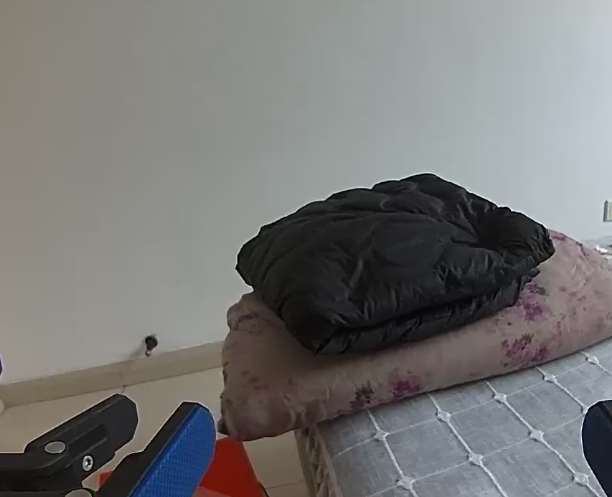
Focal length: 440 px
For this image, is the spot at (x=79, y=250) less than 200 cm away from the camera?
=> yes
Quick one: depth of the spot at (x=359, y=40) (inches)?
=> Its depth is about 46.5 in.
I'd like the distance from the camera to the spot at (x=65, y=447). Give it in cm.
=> The spot at (x=65, y=447) sits about 11.0 cm away.
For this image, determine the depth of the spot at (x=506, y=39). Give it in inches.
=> Estimated at 47.9 in.
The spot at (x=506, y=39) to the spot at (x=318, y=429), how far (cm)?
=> Roughly 131.3 cm.
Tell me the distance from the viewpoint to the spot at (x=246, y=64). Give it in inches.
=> Around 46.0 in.
